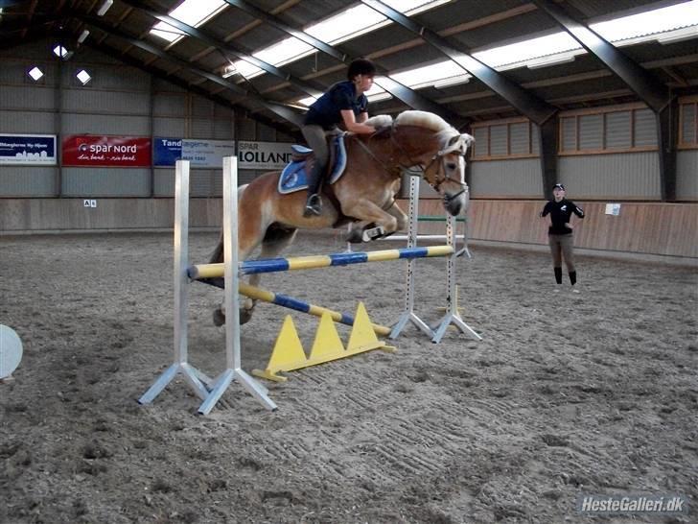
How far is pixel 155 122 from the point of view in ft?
83.6

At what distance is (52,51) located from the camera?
23.3 meters

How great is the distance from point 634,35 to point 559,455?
11875 mm

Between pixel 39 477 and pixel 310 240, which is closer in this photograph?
pixel 39 477

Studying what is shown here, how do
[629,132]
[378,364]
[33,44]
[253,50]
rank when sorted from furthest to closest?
1. [33,44]
2. [253,50]
3. [629,132]
4. [378,364]

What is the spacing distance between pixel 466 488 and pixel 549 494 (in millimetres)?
353

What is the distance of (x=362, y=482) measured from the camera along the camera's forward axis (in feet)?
9.92

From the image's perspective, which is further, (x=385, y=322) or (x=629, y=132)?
(x=629, y=132)

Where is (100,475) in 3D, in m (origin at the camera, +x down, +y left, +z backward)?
(0.98, 1.14, -3.06)

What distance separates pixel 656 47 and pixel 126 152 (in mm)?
18482

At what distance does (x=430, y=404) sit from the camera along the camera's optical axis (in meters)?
4.20

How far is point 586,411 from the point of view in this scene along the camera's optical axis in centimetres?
404

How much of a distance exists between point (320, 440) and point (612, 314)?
5032 mm

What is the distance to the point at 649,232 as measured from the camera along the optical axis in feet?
44.6

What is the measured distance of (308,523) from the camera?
2615 millimetres

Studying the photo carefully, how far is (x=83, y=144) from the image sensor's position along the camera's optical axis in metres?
24.1

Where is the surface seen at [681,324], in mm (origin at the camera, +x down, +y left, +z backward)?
(640, -3384, -6812)

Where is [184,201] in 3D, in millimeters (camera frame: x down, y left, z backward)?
(-399, 1076, -4379)

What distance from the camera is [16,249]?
15.9m

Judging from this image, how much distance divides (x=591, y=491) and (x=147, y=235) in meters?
20.4

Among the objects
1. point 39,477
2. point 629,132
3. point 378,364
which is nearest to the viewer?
point 39,477

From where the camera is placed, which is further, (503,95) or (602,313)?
(503,95)

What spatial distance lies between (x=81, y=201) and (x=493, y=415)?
22265mm
